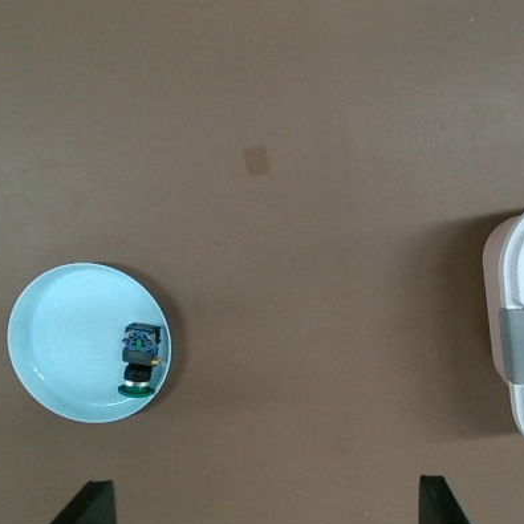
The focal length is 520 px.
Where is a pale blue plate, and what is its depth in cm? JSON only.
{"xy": [69, 319], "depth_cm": 58.5}
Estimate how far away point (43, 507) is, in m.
0.62
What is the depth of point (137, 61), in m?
0.54
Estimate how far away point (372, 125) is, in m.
0.55
